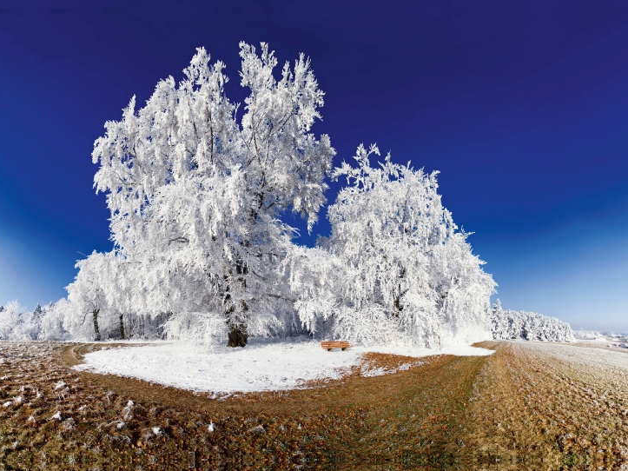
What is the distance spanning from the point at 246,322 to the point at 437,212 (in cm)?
1417

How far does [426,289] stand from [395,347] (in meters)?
3.92

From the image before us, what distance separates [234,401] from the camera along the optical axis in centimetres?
824

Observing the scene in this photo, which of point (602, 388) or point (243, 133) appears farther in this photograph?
point (243, 133)

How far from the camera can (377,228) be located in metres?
20.8

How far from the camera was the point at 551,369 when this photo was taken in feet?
38.3

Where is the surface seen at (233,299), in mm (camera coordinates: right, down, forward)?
(-4131, 3262, 16581)

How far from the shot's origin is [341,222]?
70.9ft

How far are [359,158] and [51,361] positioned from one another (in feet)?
64.7

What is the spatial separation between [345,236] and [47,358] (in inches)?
621

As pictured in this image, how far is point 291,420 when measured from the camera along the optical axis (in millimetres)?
6976

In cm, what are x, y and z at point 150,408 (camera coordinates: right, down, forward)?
(-327, 347, 650)

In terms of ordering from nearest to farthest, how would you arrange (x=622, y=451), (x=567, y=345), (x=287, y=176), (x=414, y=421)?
(x=622, y=451)
(x=414, y=421)
(x=287, y=176)
(x=567, y=345)

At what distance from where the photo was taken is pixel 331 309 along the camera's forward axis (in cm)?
1820

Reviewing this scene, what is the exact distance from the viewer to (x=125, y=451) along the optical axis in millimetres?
5002

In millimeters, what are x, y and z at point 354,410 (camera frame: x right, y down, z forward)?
(995, 4254, 7868)

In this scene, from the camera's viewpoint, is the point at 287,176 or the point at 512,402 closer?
the point at 512,402

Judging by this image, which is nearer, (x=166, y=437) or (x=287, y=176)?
(x=166, y=437)

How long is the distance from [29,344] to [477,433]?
2000 centimetres

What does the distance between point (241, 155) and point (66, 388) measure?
14.0m

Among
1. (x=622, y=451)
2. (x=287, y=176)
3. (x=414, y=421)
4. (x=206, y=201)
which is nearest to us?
(x=622, y=451)

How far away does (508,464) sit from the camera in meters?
5.08

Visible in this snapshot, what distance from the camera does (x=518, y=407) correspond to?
741 cm
